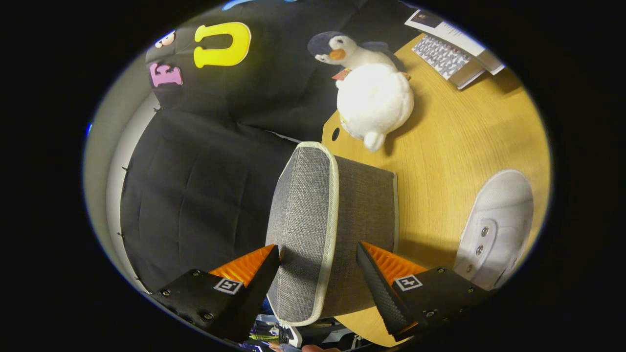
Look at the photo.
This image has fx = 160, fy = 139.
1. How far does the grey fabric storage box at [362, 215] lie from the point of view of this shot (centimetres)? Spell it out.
nineteen centimetres
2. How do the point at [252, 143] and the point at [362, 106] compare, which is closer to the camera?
the point at [362, 106]
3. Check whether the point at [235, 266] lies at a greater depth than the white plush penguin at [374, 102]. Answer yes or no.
no
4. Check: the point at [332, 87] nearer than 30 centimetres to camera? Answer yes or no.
no
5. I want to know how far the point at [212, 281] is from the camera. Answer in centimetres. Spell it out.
six centimetres
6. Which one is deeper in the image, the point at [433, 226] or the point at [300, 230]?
the point at [433, 226]
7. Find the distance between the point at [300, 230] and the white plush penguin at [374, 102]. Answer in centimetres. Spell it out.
twenty-three centimetres
